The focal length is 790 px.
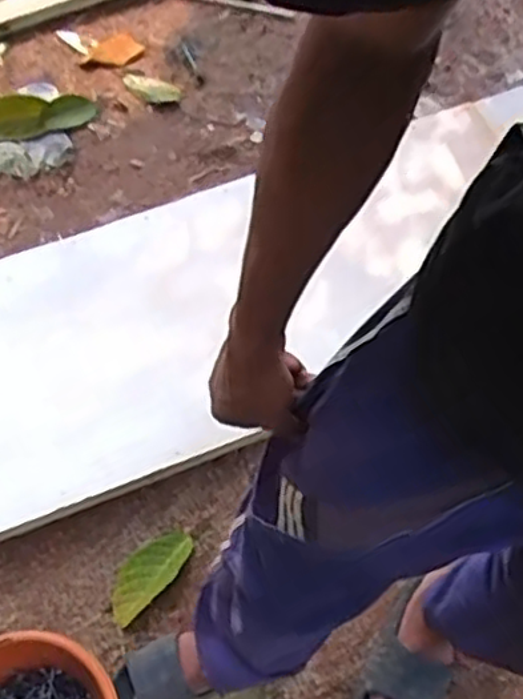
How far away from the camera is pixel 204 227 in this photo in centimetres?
152.1

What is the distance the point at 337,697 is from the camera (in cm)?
123.0

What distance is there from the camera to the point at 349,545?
699 mm

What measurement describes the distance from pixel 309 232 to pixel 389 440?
16.4 cm

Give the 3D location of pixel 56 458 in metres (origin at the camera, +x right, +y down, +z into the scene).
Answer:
(-0.338, 0.180, 1.263)

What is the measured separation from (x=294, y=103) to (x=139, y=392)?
35.90 inches

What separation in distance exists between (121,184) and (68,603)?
86.5 cm

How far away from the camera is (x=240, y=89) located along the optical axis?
1.84 metres

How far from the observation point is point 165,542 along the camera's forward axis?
1.29 meters

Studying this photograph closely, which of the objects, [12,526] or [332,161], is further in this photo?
[12,526]

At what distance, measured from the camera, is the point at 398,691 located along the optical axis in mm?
1185

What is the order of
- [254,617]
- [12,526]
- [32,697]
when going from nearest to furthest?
[254,617] < [32,697] < [12,526]

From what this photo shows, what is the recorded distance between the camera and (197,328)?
140.5 cm

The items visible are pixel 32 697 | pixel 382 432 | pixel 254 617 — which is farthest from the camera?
pixel 32 697

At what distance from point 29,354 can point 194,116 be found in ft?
2.33

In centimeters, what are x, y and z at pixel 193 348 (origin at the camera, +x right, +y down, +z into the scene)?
(-12.2, 0.0, 138.1)

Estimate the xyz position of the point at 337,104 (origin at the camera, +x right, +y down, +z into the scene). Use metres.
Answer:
(0.043, -0.145, 0.494)

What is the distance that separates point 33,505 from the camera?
4.020 feet

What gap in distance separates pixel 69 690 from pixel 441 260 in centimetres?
86.0

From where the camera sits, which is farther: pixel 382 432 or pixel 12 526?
pixel 12 526

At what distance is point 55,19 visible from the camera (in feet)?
6.13

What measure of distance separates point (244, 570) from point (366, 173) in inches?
18.63
